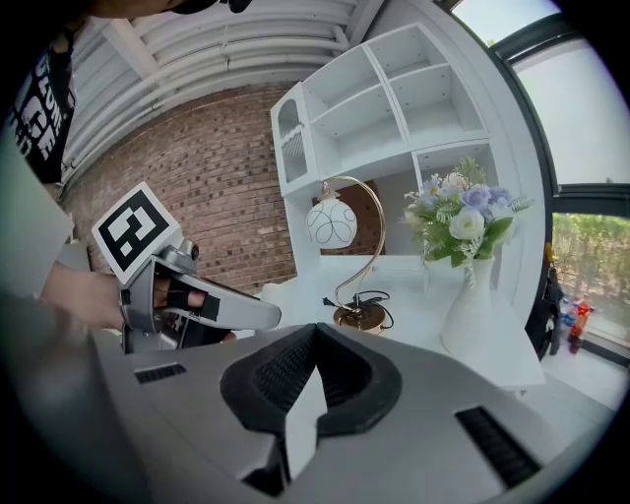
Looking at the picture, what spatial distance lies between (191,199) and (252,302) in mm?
1372

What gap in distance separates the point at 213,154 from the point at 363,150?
3.855 feet

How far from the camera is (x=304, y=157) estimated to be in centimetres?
71.3

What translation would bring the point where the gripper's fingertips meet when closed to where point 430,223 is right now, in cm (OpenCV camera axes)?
(19.5, -9.6, 10.2)

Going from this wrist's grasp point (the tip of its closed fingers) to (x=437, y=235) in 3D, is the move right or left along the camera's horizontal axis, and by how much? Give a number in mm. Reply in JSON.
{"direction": "right", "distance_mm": 179}

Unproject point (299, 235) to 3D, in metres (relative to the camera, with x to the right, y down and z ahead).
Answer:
(-0.107, -0.094, 0.950)

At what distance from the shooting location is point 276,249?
116.1cm

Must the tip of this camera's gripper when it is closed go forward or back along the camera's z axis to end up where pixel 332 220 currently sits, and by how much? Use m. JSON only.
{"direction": "forward", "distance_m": 0.222}

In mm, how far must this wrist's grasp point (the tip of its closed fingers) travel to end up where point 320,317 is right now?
397

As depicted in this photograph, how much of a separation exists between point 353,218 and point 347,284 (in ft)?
1.38

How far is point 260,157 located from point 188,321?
1.28m

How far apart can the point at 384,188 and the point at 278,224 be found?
96.3 centimetres

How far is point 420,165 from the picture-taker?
49.1 centimetres

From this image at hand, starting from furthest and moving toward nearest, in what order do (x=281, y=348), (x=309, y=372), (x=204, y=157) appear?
(x=204, y=157)
(x=309, y=372)
(x=281, y=348)

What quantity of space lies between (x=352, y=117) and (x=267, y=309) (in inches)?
35.55

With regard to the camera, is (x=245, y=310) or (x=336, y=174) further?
(x=336, y=174)

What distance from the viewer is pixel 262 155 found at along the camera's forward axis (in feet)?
3.44

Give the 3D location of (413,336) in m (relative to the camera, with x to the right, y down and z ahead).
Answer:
(0.235, 0.208, 0.293)

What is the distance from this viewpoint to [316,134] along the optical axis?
666mm

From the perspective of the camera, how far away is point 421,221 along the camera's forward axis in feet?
0.80

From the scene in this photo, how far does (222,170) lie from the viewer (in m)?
1.00

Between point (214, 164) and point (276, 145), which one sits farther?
point (214, 164)

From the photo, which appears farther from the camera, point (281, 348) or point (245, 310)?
point (245, 310)

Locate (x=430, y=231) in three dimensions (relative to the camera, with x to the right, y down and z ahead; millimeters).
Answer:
(176, -29, 196)

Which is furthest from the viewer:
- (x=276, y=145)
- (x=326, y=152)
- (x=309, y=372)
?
(x=276, y=145)

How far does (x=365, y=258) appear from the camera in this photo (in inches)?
33.72

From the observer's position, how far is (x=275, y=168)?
3.542ft
